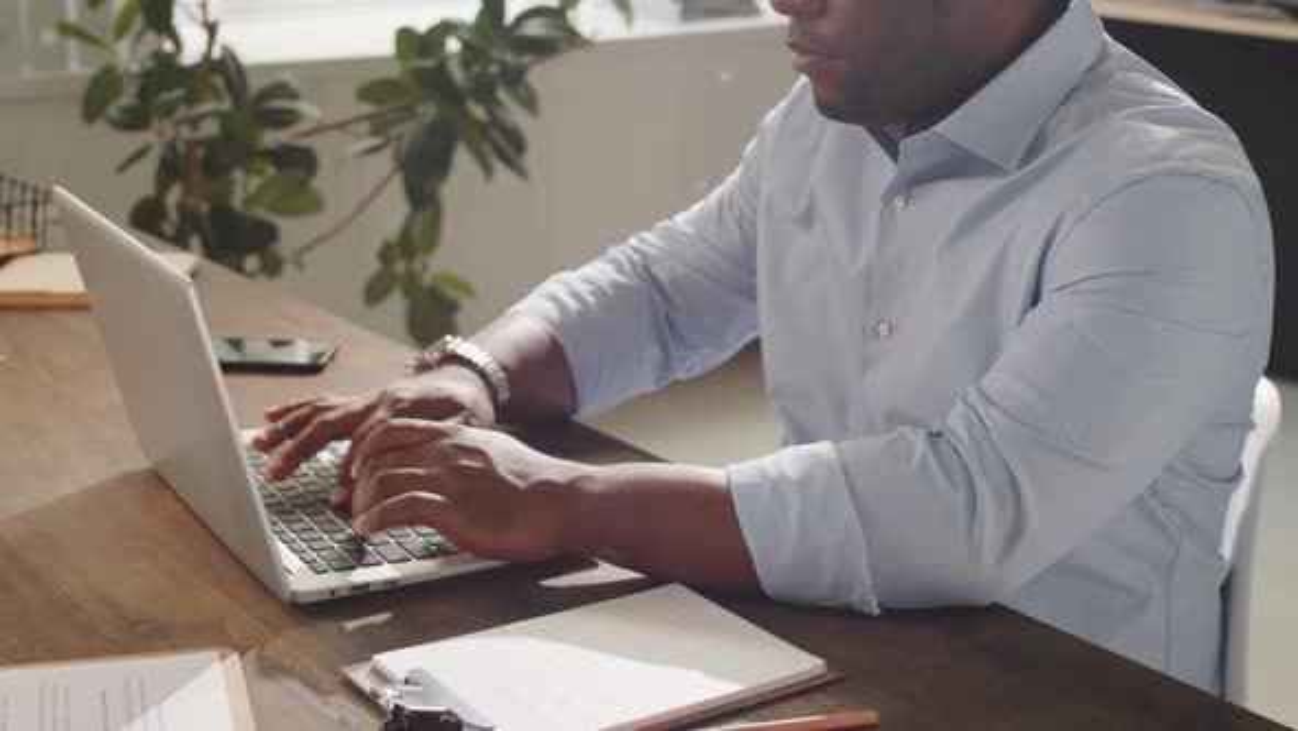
Question: how far away is the buttoned cuff at column 804, row 529 from the camera in this shot
A rough figure will do. Use a full sentence.
Answer: The range from the camera to the buttoned cuff at column 804, row 529 is 1.8 metres.

Question: Estimate the physical length of the silver laptop from the picture. A rough figure will do. Use a full sentence.
Answer: Physically, the silver laptop is about 0.3 metres in length.

Question: Which of the black smartphone and the silver laptop is at the front, depth-wise? Use a full sentence.
Answer: In this photo, of the black smartphone and the silver laptop, the one closer to the camera is the silver laptop.

